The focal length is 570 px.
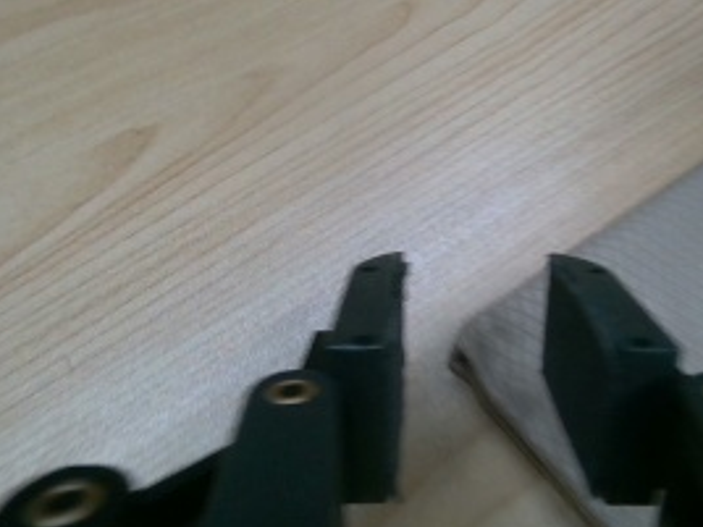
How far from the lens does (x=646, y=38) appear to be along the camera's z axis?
0.532 ft

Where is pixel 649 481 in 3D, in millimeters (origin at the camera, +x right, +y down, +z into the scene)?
(36, 27, 65)

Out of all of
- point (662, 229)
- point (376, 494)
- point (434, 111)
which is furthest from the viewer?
point (434, 111)

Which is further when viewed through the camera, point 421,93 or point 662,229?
point 421,93

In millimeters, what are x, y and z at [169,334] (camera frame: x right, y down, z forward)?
(-39, 15, 129)

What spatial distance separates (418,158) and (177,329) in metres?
0.07

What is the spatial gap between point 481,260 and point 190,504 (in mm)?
86

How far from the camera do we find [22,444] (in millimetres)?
120

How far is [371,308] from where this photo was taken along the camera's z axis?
85mm

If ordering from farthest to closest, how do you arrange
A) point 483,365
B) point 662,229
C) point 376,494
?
point 662,229, point 483,365, point 376,494

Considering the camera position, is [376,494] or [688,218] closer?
[376,494]

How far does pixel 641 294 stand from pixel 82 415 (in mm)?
118

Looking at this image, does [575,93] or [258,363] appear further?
[575,93]

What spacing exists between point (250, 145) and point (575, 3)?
0.11 metres

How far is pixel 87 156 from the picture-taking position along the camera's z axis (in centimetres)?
15.1

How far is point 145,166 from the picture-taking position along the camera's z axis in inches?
5.87

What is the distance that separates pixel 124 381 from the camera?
12.4cm

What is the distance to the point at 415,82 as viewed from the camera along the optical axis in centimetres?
15.8

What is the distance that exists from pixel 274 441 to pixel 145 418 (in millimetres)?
67

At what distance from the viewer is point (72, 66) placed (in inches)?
6.53

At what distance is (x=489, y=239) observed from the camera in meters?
0.13

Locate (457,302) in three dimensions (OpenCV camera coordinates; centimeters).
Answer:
(2.4, 0.9, 12.8)

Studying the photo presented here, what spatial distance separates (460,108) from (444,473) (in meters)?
0.09
